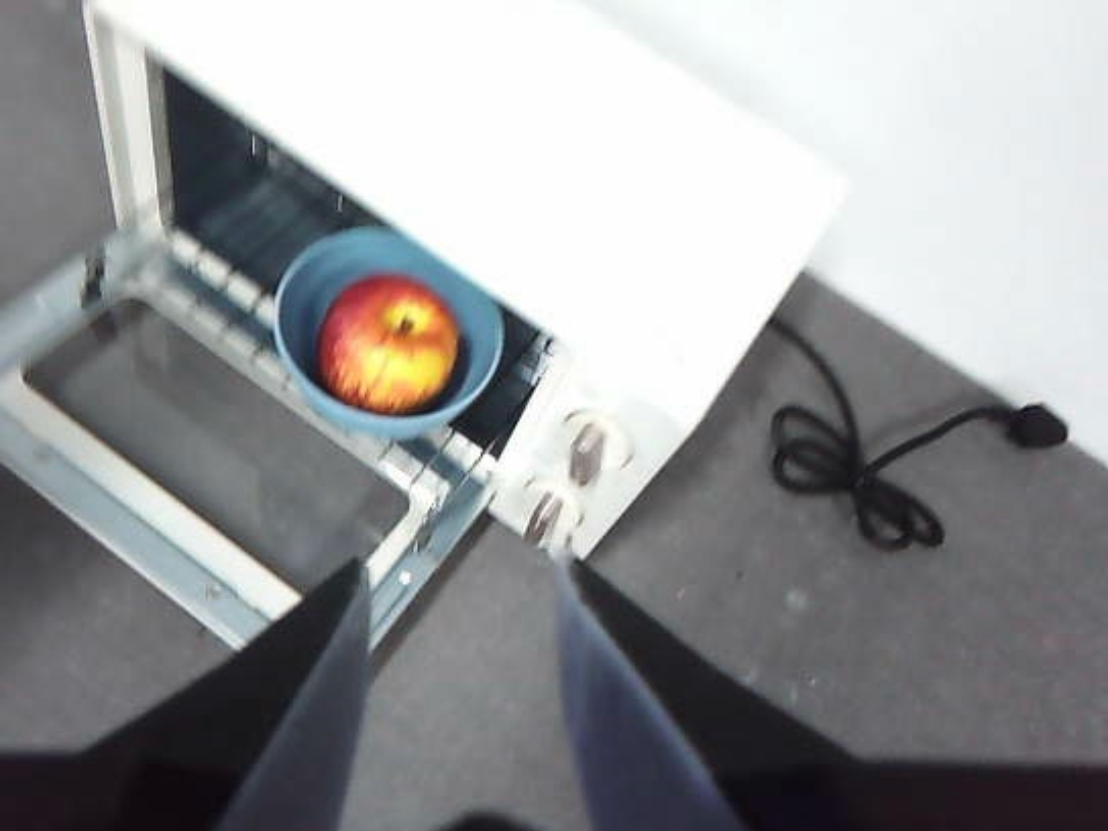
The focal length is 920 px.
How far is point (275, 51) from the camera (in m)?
0.45
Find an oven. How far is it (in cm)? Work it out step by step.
Location: (308, 78)
Opposite edges: (101, 121), (647, 481)
Span in the image = √((647 - 101)² + (481 - 121)²) = 654 px
Real span ≈ 34.8 cm
Distance = focal length · real span / span in the image = 920 · 34.8 / 654 = 49.0 cm
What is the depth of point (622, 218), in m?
0.45
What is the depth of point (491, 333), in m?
0.49
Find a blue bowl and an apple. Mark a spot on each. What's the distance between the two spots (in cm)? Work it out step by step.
Blue bowl: at (345, 257), depth ≈ 49.1 cm
Apple: at (390, 335), depth ≈ 45.7 cm
Difference in the image plane ≈ 5.2 cm
Depth difference = 49.1 - 45.7 = 3.4 cm
Distance = √(difference in the image plane² + depth difference²) = √(5.2² + 3.4²) = 6.2 cm
